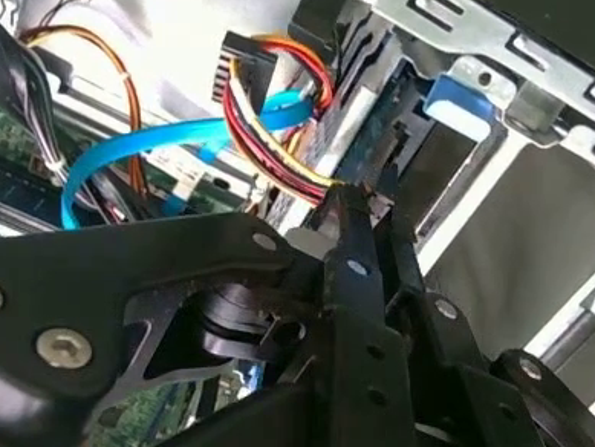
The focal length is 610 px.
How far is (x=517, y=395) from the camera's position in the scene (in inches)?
3.81

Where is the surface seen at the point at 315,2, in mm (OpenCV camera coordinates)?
(4, -47, 132)

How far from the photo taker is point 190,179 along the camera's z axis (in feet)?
0.91

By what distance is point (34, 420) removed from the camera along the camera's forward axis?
65mm

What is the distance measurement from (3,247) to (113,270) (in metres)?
0.01

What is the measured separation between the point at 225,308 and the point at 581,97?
94 millimetres

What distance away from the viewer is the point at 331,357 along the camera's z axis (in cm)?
8.6

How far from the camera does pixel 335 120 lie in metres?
0.18

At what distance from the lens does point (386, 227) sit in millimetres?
152

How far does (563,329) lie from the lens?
17.1 centimetres

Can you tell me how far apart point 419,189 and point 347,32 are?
10.9 cm

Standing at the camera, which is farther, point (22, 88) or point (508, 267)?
point (508, 267)

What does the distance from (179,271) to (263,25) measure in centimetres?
23.1

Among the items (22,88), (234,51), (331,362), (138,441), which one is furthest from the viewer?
(138,441)

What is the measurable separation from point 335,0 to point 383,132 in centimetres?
4.3

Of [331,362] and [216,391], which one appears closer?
[331,362]

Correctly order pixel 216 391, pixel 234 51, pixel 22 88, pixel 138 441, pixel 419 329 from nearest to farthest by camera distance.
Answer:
pixel 419 329 < pixel 234 51 < pixel 22 88 < pixel 216 391 < pixel 138 441

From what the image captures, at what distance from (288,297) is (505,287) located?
0.16m

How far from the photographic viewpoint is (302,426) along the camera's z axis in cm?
7.9

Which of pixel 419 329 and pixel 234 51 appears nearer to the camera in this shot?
pixel 419 329

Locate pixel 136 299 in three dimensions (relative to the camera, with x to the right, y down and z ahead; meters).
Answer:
(-0.023, 0.011, 0.086)

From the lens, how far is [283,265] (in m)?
0.11

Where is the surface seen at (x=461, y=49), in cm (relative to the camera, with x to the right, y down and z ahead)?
(3.6, -3.8, 13.5)
